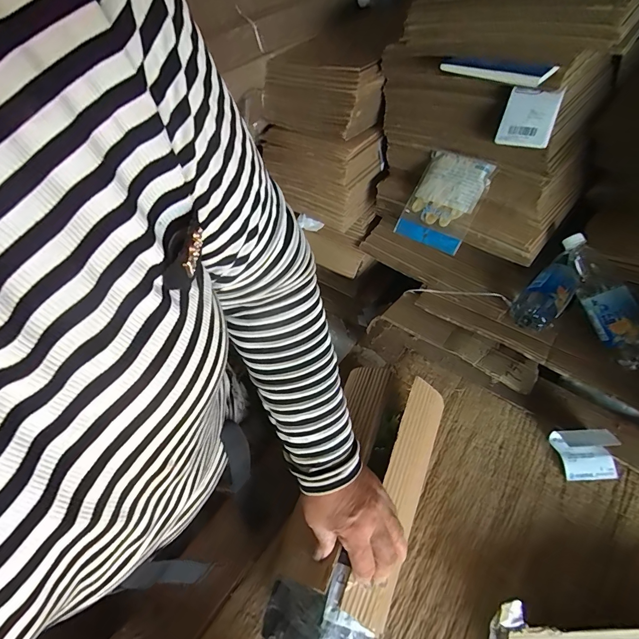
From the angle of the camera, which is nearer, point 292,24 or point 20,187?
point 20,187

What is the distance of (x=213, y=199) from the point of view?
0.210 metres

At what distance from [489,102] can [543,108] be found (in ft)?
0.307

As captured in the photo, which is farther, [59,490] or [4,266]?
[59,490]

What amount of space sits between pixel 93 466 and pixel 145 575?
0.267 meters

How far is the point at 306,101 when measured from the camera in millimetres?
828

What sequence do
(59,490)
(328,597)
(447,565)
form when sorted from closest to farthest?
(59,490)
(328,597)
(447,565)

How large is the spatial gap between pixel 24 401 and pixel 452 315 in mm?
689

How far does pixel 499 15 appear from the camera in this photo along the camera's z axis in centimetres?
62.0

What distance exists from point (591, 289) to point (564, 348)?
113 mm

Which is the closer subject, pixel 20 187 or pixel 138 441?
pixel 20 187

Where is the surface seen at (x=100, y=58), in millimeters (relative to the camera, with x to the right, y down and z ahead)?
(-81, -96, 135)

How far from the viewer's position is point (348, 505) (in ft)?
1.187

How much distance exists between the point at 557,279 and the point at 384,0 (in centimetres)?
86.2

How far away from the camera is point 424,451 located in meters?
0.511

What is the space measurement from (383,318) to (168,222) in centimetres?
60.3

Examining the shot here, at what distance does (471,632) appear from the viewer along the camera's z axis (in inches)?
17.55

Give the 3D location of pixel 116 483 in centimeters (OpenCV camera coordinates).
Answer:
(-10.0, 8.0, 17.8)

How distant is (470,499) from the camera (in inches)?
21.33

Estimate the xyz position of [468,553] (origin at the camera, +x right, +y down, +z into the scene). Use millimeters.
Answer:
(204, 320, 498)

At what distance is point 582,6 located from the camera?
53.0 centimetres

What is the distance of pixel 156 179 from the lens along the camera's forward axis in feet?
0.534

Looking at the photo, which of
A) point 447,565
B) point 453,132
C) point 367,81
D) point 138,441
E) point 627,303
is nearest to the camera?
point 138,441
